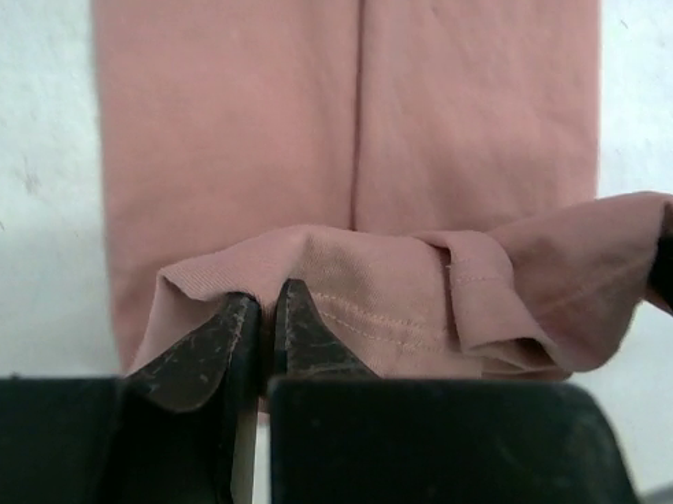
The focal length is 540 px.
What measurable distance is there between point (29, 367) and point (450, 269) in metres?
0.162

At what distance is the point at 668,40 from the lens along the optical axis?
0.279 m

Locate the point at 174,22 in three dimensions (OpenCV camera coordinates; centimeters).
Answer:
(-6.3, -8.9, 20.1)

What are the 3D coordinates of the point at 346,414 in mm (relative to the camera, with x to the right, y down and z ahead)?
(1, 10, 34)

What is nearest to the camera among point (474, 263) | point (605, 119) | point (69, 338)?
point (474, 263)

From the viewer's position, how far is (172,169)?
20.8 centimetres

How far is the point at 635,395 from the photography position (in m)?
0.299

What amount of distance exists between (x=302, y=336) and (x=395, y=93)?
0.160 metres

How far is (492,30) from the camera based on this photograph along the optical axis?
0.807 feet

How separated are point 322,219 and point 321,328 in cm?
12.8

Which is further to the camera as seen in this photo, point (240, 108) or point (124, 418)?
point (240, 108)

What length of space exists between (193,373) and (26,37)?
0.554 ft

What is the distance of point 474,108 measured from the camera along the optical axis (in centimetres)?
24.7

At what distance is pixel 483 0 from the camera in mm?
243

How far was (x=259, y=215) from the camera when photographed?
221mm

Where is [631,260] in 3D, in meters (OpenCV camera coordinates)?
(0.097, 0.003, 0.185)

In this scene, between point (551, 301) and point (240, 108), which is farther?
point (240, 108)

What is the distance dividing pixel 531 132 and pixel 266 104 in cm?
12.7

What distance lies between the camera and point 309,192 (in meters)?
0.227

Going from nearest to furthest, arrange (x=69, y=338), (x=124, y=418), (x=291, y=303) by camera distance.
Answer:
(x=124, y=418)
(x=291, y=303)
(x=69, y=338)

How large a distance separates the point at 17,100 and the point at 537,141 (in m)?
0.225

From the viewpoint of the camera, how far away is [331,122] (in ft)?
0.743

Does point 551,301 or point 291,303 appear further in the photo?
point 551,301
